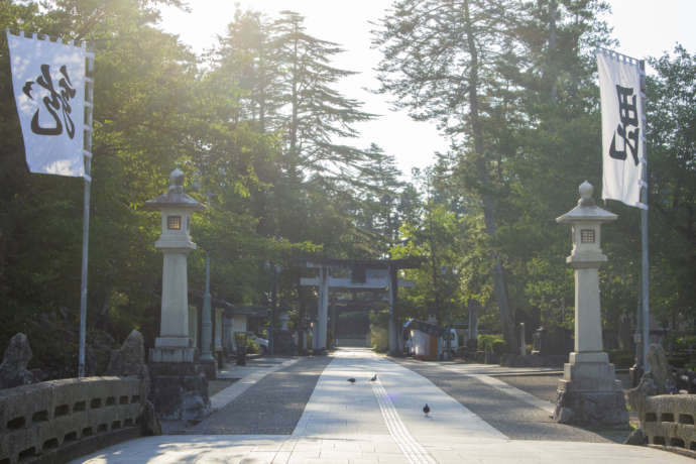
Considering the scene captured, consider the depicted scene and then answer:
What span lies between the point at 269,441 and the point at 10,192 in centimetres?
874

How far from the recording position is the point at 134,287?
788 inches

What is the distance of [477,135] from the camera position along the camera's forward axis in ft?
120

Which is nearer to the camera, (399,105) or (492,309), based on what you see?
(399,105)

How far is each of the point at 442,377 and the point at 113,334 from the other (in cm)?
1081

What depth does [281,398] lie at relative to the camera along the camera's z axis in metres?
17.0

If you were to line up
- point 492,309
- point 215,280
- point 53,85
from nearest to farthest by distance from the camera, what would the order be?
point 53,85, point 215,280, point 492,309

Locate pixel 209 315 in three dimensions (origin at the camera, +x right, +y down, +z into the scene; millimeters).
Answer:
(-4681, 2808, 25719)

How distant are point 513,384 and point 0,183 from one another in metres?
14.8

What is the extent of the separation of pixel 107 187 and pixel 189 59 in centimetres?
385

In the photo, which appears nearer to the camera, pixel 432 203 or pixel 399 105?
pixel 399 105

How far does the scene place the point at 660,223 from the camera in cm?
2000

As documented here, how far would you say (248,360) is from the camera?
1485 inches

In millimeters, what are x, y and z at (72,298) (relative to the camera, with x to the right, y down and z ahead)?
(-6250, 1497, 17266)

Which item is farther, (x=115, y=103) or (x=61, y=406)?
(x=115, y=103)

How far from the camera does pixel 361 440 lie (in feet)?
35.7

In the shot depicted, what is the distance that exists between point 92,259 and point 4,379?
786 cm

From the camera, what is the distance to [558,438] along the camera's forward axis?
12.0 meters

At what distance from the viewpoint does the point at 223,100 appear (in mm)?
19094

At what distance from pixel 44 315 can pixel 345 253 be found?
33.8 metres

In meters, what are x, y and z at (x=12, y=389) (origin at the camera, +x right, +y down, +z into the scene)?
(-3.22, 1.52, 7.32)

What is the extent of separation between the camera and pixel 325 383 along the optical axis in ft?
70.1

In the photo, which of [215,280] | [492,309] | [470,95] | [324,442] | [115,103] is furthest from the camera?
[492,309]
